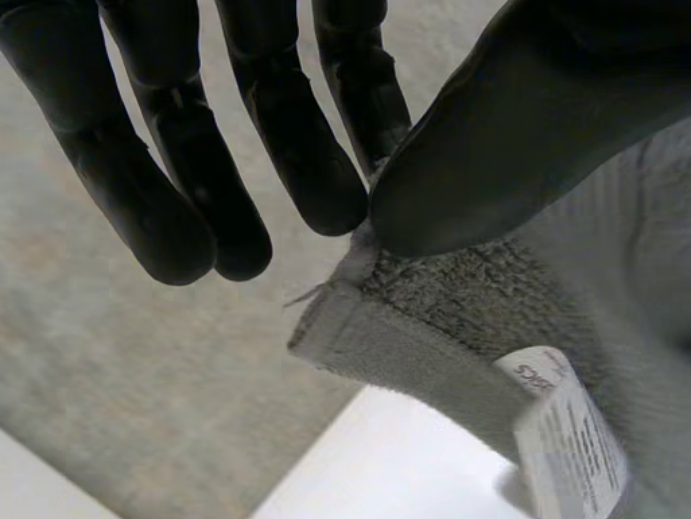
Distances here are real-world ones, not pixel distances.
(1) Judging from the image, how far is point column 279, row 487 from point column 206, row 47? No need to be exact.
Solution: 564 mm
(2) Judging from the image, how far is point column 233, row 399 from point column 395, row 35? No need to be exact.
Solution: 527 mm
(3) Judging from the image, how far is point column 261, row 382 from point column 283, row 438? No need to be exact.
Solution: 83 mm
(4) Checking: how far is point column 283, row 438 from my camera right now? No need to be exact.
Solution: 687 mm
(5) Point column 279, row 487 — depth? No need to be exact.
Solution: 674 mm
